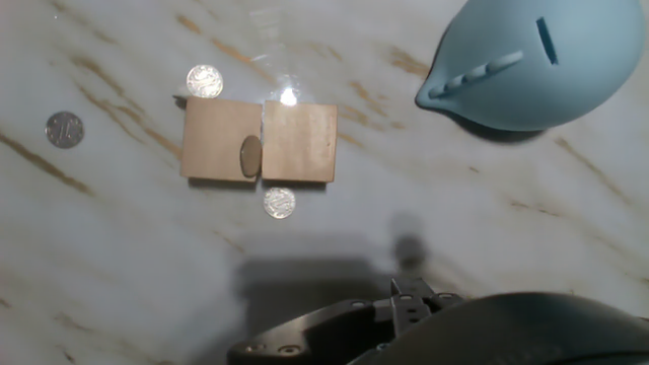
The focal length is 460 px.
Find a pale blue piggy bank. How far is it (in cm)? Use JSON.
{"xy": [527, 61], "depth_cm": 26.9}
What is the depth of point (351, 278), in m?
0.35
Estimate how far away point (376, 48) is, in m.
0.35
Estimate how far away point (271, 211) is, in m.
0.34
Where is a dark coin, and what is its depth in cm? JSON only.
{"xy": [249, 157], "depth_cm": 28.3}
